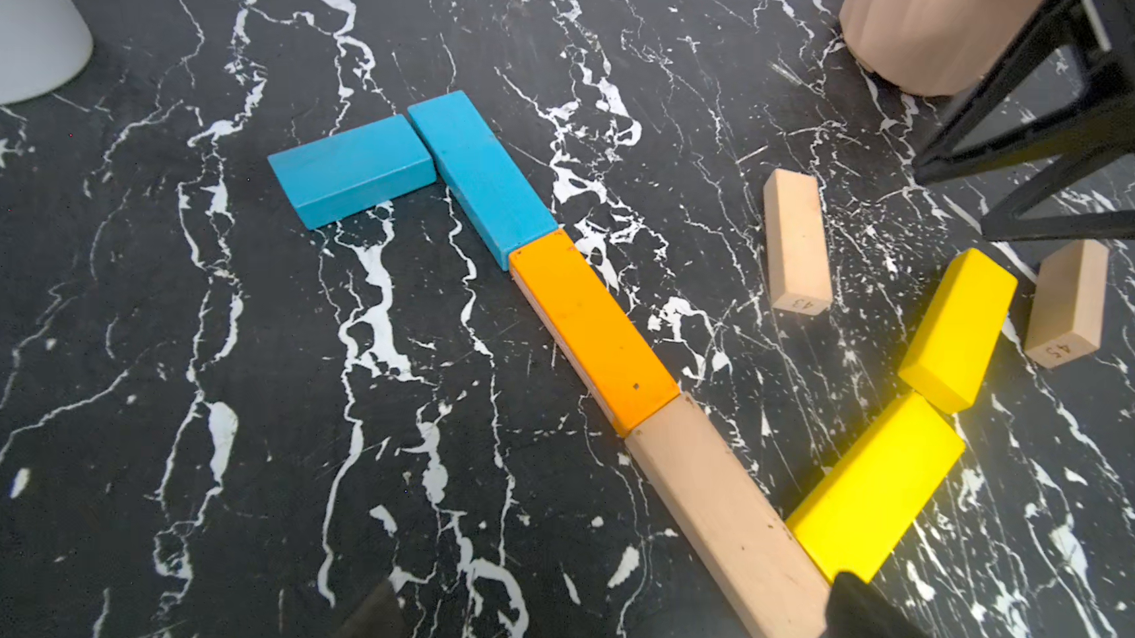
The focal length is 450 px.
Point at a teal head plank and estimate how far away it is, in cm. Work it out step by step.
Pixel: (510, 217)
Opposite edges: (452, 192), (508, 155)
Size in pixels = √((508 − 452)² + (192 − 155)²) = 67 px
Real size ≈ 3.1 cm
Distance = focal length × real size / size in pixels = 450 × 3.1 / 67 = 20.8 cm
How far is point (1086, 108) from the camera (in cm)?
14.5
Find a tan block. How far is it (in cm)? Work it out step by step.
Pixel: (774, 585)
Opposite edges: (700, 556), (770, 506)
Size in pixels = √((770 − 700)² + (556 − 506)²) = 86 px
Real size ≈ 3.1 cm
Distance = focal length × real size / size in pixels = 450 × 3.1 / 86 = 16.2 cm
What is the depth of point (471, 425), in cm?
17.2
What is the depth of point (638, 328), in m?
0.202
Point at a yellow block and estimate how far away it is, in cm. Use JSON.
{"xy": [853, 516], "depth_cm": 16.7}
